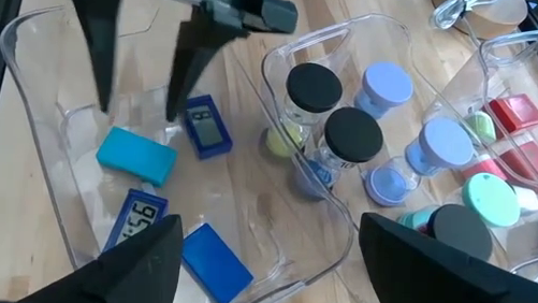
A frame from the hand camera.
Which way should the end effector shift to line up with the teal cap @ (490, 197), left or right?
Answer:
Right.
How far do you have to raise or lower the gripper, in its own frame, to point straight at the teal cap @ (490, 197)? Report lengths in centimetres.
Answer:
Down by 5.9 cm.
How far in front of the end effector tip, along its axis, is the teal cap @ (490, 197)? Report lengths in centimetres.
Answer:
14.5 cm.
